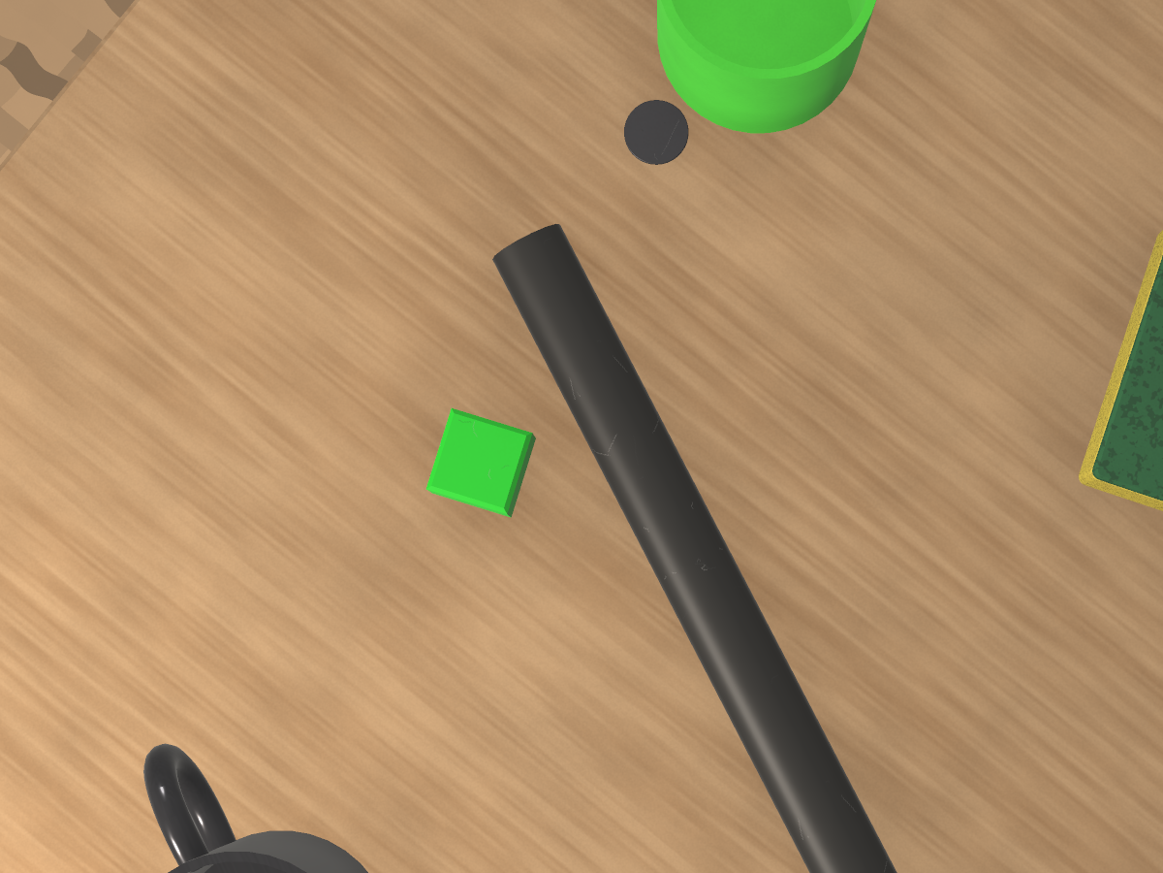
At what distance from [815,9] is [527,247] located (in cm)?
12.7

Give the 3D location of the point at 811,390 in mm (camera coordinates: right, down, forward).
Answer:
(76, -15, 942)

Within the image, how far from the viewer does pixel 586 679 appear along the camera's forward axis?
3.073 feet

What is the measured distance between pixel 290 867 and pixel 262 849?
1.9cm

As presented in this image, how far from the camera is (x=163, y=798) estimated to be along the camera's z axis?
2.807 ft

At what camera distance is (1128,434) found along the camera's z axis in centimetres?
90.0

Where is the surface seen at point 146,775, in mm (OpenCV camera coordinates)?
(-132, 103, 864)

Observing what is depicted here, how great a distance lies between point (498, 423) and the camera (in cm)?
91.7

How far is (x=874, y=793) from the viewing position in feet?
3.06

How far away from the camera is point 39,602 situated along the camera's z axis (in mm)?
944

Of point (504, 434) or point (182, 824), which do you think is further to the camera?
point (504, 434)

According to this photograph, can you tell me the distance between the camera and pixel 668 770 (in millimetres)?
934

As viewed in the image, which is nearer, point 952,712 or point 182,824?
point 182,824

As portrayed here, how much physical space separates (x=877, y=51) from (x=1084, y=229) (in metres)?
0.09

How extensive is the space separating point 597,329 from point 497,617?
0.332ft

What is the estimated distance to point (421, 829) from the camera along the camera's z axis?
935 millimetres

